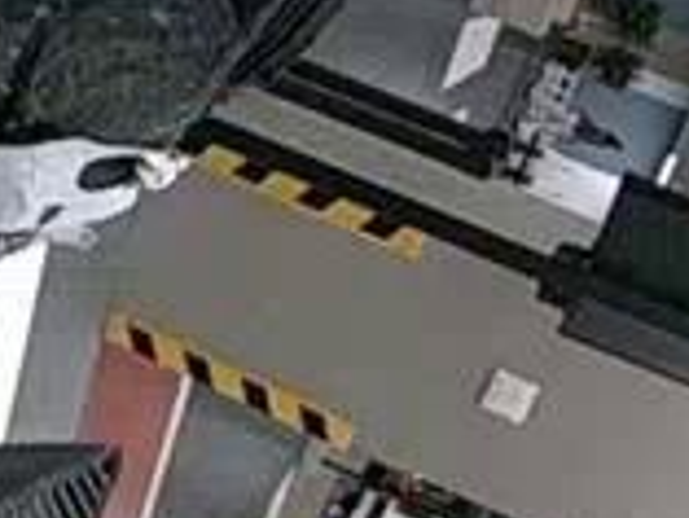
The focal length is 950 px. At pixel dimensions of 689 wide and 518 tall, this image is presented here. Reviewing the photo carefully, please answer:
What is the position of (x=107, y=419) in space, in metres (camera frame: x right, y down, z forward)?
(-0.718, 0.494, 3.010)

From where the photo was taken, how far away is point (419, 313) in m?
2.428

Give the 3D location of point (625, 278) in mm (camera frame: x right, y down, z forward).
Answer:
(490, 34, 1613)

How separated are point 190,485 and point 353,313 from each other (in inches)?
78.04

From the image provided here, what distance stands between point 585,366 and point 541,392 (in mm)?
134

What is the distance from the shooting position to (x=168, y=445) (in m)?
3.643

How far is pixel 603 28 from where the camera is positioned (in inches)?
414.50

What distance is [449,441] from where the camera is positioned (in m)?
2.495

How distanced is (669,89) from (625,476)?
9821 millimetres

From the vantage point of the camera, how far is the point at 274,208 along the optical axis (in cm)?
246.8

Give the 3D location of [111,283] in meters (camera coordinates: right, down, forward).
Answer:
(-0.612, 0.065, 2.616)

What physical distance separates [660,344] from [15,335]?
1.229 metres

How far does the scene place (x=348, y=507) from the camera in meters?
9.012

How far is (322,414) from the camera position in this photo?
2.581 metres

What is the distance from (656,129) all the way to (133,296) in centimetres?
995.6

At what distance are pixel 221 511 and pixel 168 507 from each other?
0.914m

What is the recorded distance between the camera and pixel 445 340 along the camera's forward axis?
2.426 m

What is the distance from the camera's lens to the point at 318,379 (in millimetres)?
2558
